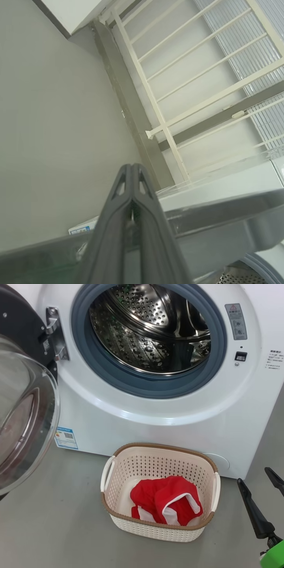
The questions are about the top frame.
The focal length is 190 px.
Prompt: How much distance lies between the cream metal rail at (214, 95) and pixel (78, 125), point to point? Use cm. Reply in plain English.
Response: About 76 cm, straight-line.

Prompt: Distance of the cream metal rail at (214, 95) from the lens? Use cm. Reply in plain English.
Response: The cream metal rail at (214, 95) sits about 111 cm away.

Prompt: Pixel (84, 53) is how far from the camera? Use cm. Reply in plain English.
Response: It's 118 cm away.

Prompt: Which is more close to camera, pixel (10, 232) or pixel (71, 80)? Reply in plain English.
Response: pixel (10, 232)

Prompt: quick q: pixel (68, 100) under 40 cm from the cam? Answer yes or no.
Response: No

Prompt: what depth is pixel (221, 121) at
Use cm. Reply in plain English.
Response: I'd estimate 118 cm.

